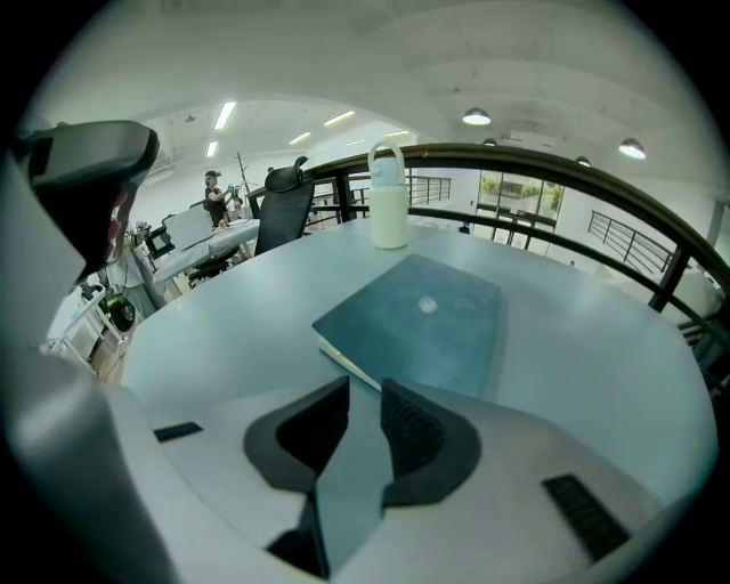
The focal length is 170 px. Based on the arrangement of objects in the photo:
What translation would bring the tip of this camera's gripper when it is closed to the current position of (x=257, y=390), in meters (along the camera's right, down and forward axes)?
(-0.097, 0.041, 0.025)

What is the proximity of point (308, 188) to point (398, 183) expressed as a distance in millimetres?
564

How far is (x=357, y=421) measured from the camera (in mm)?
112

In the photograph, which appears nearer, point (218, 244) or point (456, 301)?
point (456, 301)

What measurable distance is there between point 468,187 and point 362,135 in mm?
3784

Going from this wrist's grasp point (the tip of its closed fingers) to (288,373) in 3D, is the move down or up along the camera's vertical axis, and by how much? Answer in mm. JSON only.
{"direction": "down", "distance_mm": 28}

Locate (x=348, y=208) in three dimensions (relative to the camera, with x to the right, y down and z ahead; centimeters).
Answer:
(-9.5, -41.4, 80.7)

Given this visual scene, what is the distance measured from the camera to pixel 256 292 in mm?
272

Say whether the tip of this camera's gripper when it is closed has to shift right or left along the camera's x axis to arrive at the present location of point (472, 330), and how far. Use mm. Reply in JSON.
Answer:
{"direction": "right", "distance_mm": 113}

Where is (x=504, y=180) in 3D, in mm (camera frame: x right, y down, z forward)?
(4352, -3489, 4008)

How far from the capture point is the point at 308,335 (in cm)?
18.7

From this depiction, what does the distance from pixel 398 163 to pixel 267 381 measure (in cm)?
37.8

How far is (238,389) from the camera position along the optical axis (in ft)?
0.43

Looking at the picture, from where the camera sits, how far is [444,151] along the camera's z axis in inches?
16.61

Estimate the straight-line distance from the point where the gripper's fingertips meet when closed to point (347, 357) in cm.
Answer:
4.3

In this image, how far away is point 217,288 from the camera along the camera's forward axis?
302mm

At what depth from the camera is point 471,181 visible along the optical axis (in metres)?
4.63

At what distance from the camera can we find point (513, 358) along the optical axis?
135 mm

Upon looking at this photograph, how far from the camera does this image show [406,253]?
343mm

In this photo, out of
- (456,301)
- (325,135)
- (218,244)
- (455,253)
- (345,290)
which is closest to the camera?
(456,301)

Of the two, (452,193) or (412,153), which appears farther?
(452,193)

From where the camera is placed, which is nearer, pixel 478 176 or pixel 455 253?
pixel 455 253

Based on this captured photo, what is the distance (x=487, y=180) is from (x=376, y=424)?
22.376 feet

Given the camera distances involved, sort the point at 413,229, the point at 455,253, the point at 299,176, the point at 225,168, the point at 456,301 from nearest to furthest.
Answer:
the point at 456,301
the point at 455,253
the point at 413,229
the point at 299,176
the point at 225,168

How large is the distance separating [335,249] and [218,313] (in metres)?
0.28

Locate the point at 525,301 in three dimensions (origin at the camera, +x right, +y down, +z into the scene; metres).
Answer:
(0.229, 0.016, 0.197)

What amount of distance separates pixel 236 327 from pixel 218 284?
20.3cm
